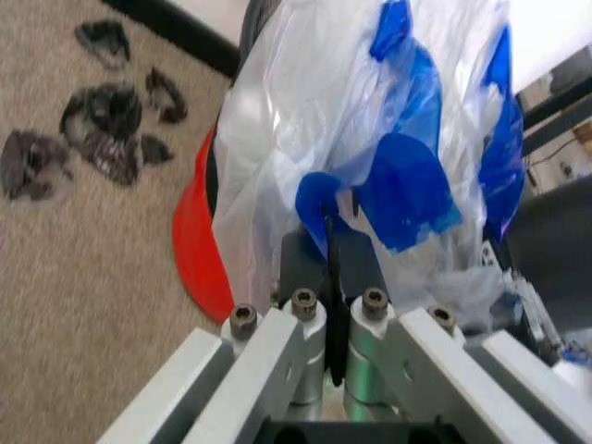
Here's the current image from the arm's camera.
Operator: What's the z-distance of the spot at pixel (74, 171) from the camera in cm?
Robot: 34.1 centimeters.
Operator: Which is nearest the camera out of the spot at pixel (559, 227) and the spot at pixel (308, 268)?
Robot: The spot at pixel (308, 268).
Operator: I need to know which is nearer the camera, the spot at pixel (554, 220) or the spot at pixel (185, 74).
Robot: The spot at pixel (185, 74).
